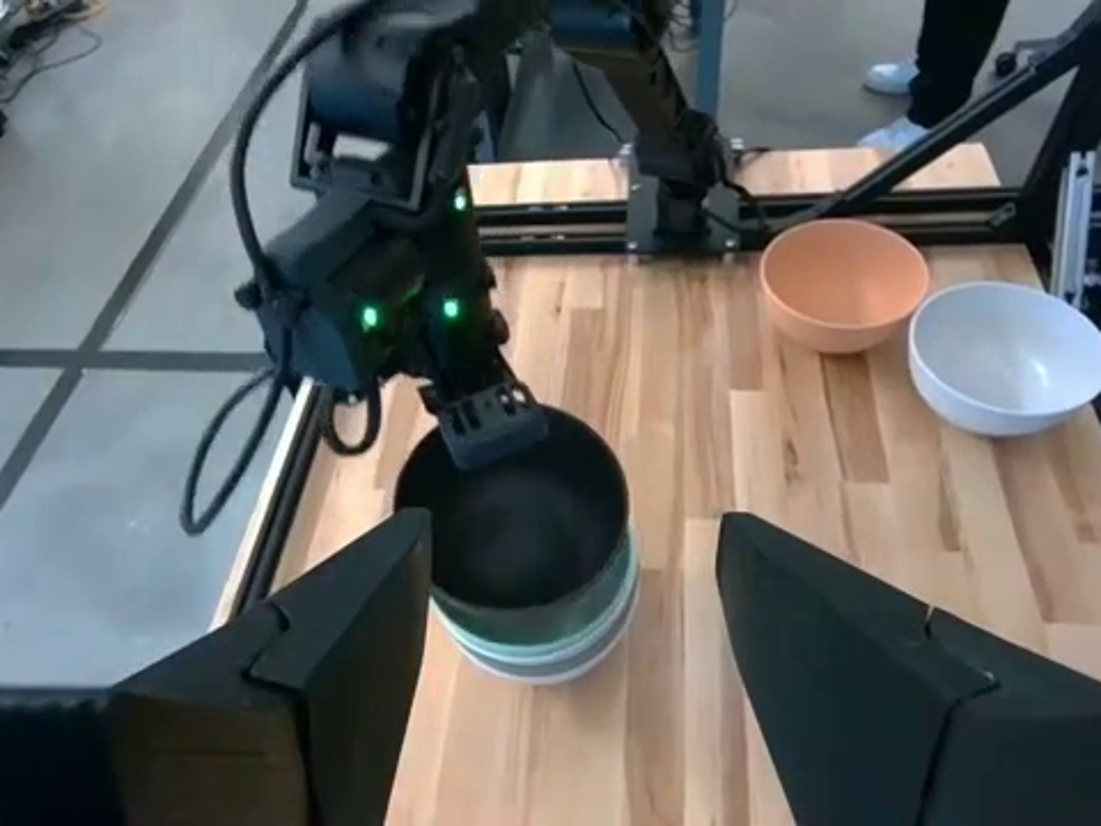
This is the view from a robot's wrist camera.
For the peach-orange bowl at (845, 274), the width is 149 mm.
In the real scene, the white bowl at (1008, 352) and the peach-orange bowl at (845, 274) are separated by 166 mm, point to point.
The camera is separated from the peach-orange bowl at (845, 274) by 752 mm.
